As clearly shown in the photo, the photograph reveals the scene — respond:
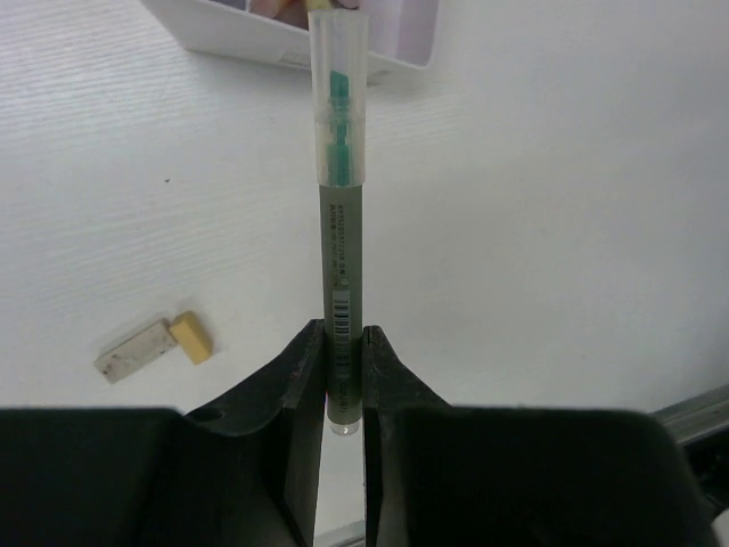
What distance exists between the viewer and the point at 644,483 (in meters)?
0.030

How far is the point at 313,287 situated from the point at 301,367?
0.234 m

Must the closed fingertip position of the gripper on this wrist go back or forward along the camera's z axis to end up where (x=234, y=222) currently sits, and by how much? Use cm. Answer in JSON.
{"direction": "forward", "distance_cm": 15.8}

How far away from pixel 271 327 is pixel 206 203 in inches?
3.99

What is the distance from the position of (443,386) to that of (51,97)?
34.9 centimetres

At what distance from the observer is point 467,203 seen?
13.56 inches

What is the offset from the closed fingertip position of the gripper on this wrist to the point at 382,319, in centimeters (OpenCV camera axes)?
(2.3, 1.4, 20.5)

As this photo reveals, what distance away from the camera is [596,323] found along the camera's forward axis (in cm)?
40.7

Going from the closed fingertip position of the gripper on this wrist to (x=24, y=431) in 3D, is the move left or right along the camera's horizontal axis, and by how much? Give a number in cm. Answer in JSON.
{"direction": "left", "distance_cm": 2.0}

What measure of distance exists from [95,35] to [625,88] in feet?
1.240

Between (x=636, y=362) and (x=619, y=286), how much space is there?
0.089 m

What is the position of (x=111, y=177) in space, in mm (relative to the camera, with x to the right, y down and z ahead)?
(-159, -66, 282)

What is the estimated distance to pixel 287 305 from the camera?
333mm

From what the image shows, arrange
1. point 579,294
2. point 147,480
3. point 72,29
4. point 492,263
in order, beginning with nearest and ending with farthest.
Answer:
point 147,480, point 72,29, point 492,263, point 579,294

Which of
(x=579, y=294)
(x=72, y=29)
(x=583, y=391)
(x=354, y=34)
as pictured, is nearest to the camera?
(x=354, y=34)

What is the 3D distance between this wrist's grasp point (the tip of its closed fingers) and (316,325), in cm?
1.6

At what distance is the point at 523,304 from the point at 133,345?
0.307 m

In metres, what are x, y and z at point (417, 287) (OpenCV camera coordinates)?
(0.046, 0.006, 0.355)

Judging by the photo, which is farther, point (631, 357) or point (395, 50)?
point (631, 357)

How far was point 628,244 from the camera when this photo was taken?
15.41 inches

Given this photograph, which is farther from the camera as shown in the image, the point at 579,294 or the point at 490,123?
the point at 579,294

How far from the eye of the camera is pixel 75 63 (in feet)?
0.855

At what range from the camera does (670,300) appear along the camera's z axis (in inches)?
16.58

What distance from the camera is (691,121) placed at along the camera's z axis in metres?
0.372

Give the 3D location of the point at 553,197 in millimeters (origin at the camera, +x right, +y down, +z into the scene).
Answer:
(157, -68, 361)

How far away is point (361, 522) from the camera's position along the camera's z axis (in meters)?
0.411

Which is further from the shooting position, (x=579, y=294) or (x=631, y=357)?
(x=631, y=357)
